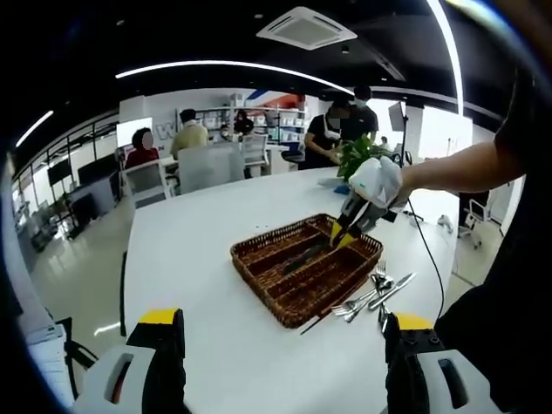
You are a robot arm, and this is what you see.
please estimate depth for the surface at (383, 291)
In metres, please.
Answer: The camera is 0.351 metres from the surface at (383, 291).
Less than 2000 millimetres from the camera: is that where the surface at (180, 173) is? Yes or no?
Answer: Yes.
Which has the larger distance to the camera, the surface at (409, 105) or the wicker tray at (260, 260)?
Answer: The surface at (409, 105), by depth.
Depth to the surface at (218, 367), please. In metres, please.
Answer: Somewhere near 0.206 metres.
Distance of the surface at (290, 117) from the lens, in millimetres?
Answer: Roughly 5119 millimetres from the viewpoint.
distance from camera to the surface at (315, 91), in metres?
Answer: That's 4.907 metres.
